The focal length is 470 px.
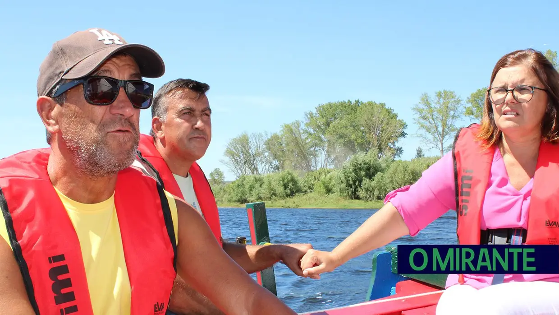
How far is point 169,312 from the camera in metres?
2.60

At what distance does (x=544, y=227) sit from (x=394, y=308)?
3.56ft

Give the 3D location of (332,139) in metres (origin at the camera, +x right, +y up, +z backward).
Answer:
(5.36, 1.85, -48.06)

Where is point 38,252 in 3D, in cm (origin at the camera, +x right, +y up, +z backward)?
(-82, -33, -162)

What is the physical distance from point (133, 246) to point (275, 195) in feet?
129

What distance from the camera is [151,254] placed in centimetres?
185

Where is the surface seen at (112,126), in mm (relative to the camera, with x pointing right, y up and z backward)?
(-652, 122, -1849)

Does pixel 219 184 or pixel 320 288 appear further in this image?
pixel 219 184

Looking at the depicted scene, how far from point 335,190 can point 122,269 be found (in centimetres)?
3589

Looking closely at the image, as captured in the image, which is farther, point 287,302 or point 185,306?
point 287,302

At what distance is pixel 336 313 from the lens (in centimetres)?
283

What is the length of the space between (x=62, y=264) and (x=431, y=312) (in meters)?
2.09

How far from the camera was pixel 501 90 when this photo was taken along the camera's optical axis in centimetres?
232

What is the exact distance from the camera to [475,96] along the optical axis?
32.8 m

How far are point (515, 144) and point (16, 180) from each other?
7.35ft

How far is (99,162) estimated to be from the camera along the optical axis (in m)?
1.82

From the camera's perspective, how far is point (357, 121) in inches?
1871

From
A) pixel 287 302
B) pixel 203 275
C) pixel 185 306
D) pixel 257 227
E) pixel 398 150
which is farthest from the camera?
pixel 398 150

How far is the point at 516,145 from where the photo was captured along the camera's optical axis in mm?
2391

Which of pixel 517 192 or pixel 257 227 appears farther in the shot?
pixel 257 227

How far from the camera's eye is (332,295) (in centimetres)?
963

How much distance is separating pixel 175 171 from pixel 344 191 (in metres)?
33.4

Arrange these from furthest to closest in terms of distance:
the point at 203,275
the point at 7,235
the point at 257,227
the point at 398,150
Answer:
the point at 398,150
the point at 257,227
the point at 203,275
the point at 7,235
